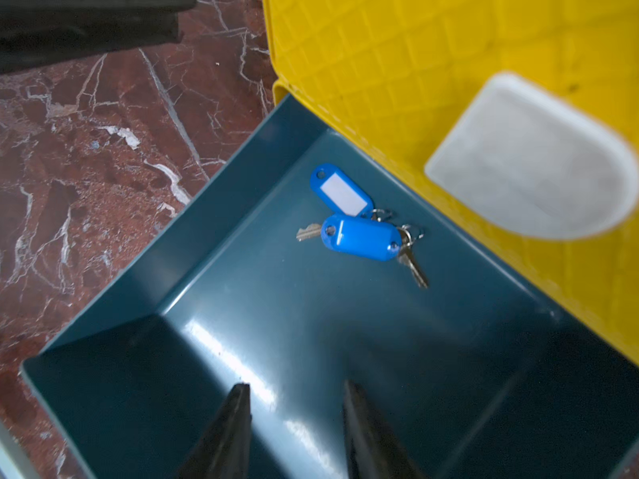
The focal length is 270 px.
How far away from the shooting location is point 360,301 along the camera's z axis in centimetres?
16.9

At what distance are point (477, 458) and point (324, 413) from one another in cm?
7.8

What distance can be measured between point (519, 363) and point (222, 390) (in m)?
0.170

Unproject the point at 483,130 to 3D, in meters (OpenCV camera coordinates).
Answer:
(0.036, -0.023, 0.065)

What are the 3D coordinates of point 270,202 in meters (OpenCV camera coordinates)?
(-0.035, -0.024, 0.183)

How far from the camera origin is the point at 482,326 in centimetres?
16.4

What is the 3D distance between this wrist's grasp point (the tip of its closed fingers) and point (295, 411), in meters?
0.076

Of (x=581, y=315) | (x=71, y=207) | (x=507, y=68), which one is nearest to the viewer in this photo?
(x=507, y=68)

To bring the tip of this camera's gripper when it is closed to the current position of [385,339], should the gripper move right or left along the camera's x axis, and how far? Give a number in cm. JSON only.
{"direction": "right", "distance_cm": 4.7}

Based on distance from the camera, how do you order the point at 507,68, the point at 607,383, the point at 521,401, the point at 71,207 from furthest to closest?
the point at 71,207, the point at 521,401, the point at 607,383, the point at 507,68

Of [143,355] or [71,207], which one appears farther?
[71,207]

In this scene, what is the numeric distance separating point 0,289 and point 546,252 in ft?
1.290

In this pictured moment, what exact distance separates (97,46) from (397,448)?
0.163 meters

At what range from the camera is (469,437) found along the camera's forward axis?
0.151 metres

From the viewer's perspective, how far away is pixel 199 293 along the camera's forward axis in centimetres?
17.1

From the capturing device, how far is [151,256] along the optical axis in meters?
0.127

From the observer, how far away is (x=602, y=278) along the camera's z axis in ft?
0.270

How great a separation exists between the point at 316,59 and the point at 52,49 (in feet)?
0.320

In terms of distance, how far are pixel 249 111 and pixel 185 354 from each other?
24.1 centimetres

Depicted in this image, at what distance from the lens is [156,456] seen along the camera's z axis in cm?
11.8

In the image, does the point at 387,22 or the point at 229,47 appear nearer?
the point at 387,22

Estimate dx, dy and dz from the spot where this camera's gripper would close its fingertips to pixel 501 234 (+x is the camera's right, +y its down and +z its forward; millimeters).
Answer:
(68, -53, 1)

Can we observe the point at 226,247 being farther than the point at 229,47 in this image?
No

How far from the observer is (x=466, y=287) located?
0.553ft

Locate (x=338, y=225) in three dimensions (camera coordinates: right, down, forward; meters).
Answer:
(0.011, -0.008, 0.172)

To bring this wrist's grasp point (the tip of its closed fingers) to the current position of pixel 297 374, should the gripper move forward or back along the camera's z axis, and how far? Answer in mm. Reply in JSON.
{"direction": "forward", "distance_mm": 66}

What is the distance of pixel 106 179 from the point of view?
26.2 centimetres
